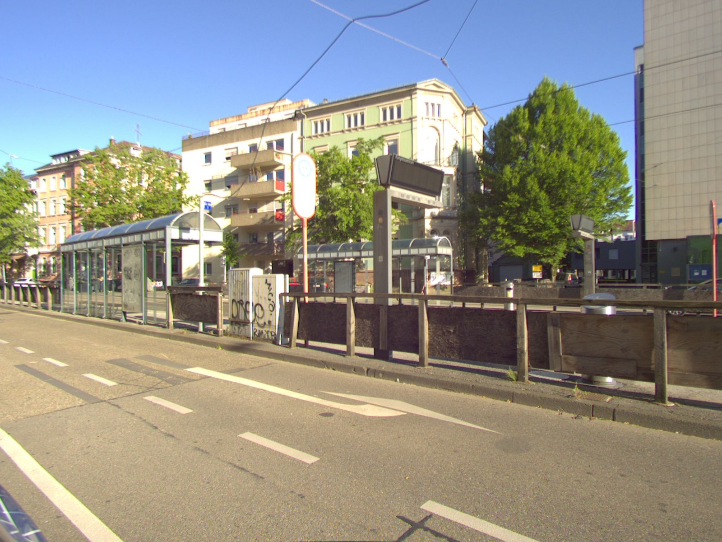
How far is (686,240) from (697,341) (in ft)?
115

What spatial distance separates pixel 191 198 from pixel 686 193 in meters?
42.3

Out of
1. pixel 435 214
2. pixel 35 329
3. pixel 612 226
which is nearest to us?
pixel 35 329

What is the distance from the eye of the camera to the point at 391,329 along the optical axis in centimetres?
696

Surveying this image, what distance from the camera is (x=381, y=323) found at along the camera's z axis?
702 centimetres

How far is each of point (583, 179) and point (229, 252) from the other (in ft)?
90.6

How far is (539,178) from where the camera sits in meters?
29.6

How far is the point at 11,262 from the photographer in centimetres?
6313

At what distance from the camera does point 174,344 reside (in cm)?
958

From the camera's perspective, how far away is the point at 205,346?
9.18 meters

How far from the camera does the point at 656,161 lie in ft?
111

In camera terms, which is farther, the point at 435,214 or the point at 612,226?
the point at 435,214

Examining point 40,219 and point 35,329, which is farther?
point 40,219

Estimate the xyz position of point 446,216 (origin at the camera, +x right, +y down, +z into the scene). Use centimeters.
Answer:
(656, -412, 3488)

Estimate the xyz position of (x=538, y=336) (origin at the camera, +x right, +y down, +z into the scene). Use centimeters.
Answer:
(215, 77, 554)

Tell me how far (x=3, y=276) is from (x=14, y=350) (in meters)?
71.2

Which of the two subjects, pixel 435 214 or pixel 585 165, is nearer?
pixel 585 165

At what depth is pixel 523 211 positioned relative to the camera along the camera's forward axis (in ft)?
101

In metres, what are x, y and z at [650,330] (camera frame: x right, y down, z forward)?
(3.01, 0.60, 4.75)

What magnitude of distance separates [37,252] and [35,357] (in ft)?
211

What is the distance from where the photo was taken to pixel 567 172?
2779 cm

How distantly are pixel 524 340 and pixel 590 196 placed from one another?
2875 cm

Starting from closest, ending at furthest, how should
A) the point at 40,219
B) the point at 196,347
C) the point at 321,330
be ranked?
1. the point at 321,330
2. the point at 196,347
3. the point at 40,219
